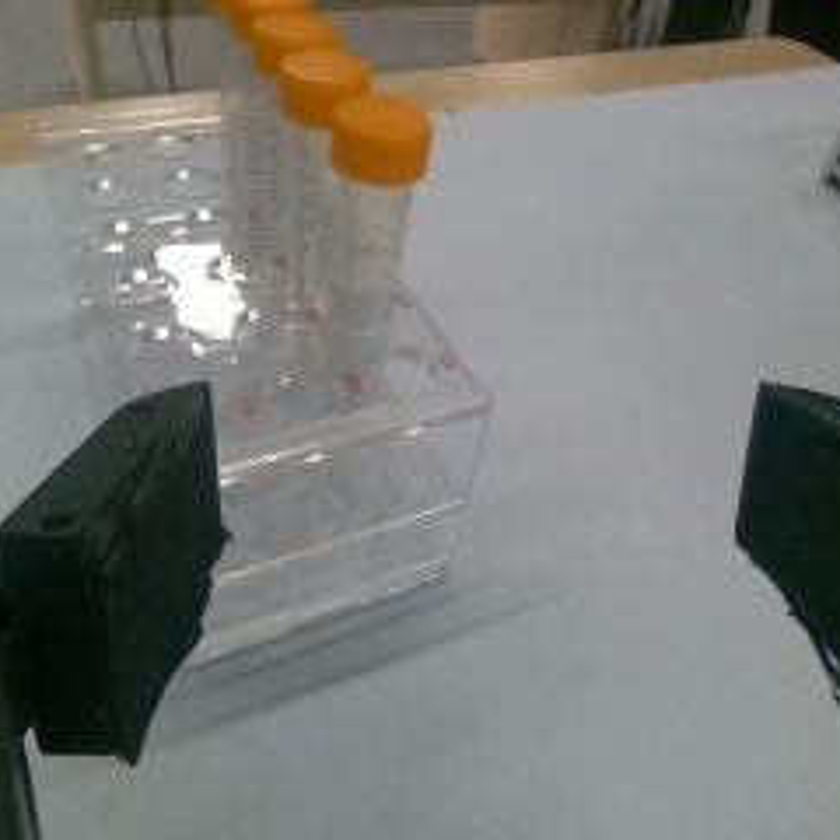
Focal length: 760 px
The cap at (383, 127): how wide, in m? roughly 0.019 meters
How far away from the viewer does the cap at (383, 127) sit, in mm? roughly 154 millimeters
